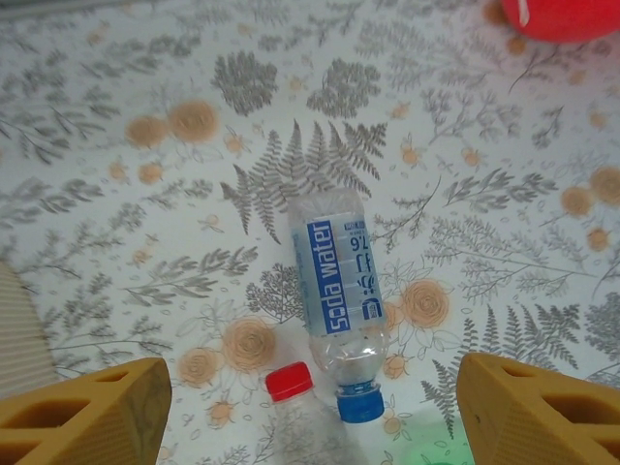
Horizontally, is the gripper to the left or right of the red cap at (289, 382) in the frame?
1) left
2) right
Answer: 2) right
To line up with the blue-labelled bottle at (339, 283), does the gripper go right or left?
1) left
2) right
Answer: 2) right
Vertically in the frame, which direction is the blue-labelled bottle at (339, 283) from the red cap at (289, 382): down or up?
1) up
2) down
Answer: 1) up
